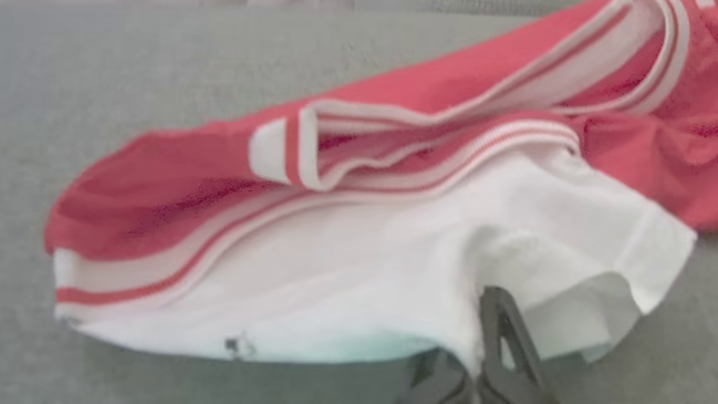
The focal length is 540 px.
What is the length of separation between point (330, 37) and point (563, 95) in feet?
0.52

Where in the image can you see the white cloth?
(382, 281)

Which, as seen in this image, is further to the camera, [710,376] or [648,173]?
[648,173]

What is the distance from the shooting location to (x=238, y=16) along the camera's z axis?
1.109 ft

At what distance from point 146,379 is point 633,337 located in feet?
0.41

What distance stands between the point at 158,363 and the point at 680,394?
0.13 metres

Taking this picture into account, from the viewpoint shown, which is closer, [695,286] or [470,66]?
[695,286]

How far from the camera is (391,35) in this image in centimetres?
31.4

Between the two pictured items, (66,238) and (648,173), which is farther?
(648,173)

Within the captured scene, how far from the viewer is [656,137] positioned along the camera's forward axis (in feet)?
0.56

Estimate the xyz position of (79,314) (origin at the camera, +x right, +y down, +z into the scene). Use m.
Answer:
(-0.065, 0.027, 0.140)

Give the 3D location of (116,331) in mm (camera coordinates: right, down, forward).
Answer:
(-55, 30, 135)

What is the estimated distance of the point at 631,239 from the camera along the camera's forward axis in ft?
0.43

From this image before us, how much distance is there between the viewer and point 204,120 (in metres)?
0.23

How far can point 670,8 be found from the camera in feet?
0.60

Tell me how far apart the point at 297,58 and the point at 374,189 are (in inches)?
5.81

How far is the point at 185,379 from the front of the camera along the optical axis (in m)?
0.14

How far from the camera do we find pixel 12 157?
0.21m
